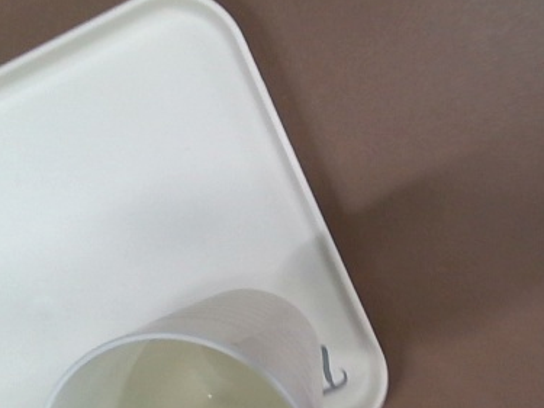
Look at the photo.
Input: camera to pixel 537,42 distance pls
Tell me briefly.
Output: Maybe 0.234 m.
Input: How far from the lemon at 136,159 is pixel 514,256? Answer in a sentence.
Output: I don't see a lemon.
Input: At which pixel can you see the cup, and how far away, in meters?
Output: 164,398, 0.220 m
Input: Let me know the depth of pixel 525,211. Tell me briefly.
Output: Estimated at 0.244 m.
